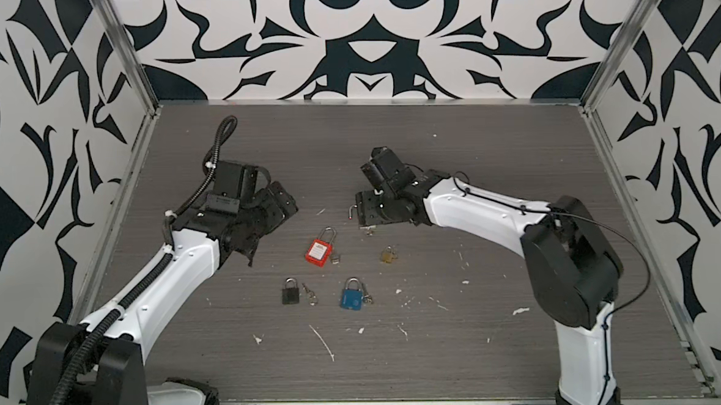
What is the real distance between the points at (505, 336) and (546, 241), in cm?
42.1
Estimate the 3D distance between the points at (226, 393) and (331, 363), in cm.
18.6
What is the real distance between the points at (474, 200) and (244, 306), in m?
0.52
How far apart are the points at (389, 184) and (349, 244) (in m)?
0.27
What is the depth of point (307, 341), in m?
0.86
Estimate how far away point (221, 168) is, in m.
0.68
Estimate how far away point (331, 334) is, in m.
0.86
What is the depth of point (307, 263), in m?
0.95
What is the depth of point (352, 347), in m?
0.85
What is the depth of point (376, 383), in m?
0.81
